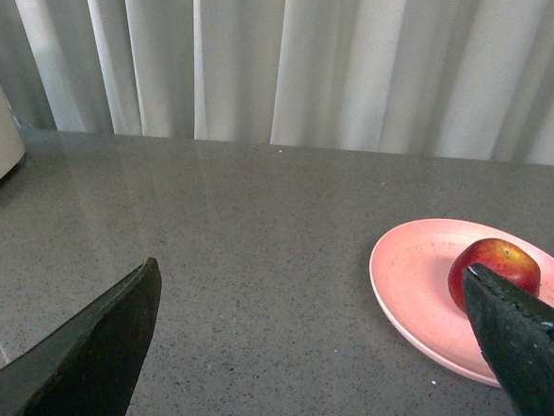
The sideways direction that takes the gripper toward the apple at (496, 255) is right.
On the horizontal axis of the image, the plate at (413, 257) is positioned relative to the gripper on the right.
